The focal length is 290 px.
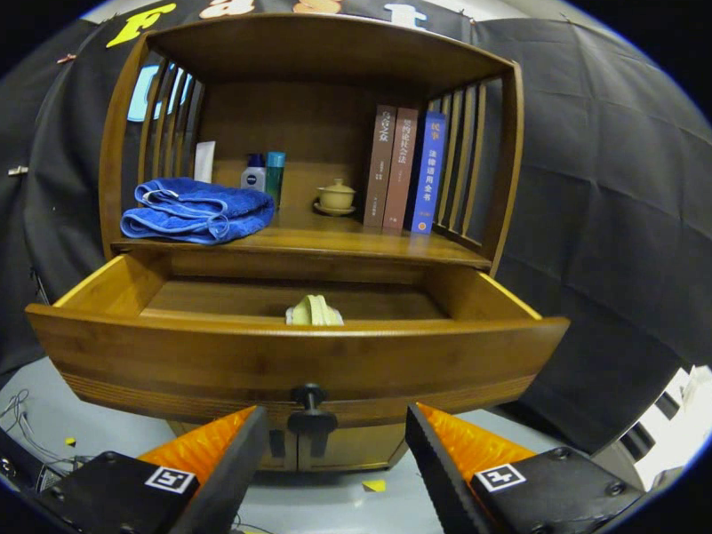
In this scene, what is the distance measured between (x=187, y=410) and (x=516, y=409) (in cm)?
96.6

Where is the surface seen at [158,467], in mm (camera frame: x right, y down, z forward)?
(-62, 72, 53)

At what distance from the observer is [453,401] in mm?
232

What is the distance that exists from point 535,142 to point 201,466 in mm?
1146

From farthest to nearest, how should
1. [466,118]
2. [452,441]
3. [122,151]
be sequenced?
[466,118], [122,151], [452,441]

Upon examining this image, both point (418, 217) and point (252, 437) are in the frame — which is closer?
point (252, 437)

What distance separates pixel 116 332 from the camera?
0.468 ft

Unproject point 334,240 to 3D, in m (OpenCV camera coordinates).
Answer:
(-0.029, -0.042, 0.394)

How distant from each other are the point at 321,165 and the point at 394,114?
22.7cm

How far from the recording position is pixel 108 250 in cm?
27.8

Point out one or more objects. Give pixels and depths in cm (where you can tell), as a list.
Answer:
- wooden cabinet (307, 46)
- worktop (341, 243): 38.7 cm
- small lidded cup (336, 196): 56.3 cm
- dark knob (310, 401): 18.1 cm
- folded blue towel (197, 210): 32.6 cm
- drawer (299, 362): 17.8 cm

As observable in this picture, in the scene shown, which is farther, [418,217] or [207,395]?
[418,217]

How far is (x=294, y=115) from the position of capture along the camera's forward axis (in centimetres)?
56.6

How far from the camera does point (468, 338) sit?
0.201 meters

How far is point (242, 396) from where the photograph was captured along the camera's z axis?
0.181 meters

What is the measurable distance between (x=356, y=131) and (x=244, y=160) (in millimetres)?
265

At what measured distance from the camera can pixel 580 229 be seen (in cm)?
68.9

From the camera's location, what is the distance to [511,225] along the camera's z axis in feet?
2.971
